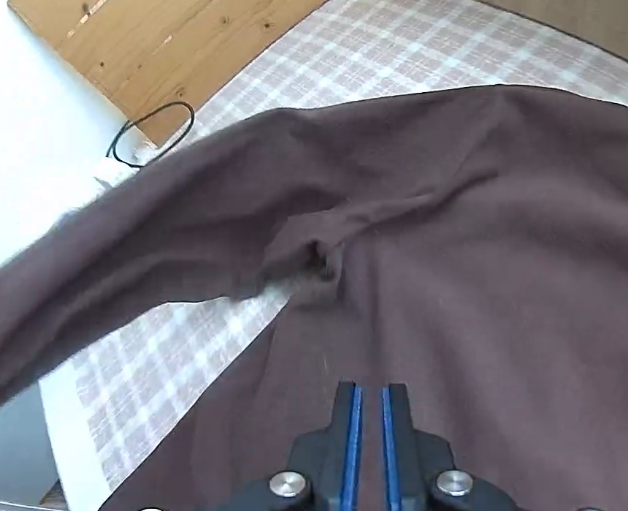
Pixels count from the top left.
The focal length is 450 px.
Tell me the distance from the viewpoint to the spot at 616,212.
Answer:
23.2 cm
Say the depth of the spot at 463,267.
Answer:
28.4 cm
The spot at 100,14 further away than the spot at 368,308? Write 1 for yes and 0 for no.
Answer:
1
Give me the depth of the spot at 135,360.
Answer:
41.0 cm
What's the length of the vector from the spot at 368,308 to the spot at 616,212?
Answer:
17.8 cm
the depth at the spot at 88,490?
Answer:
36.3 cm
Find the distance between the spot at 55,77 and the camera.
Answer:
41.5 cm
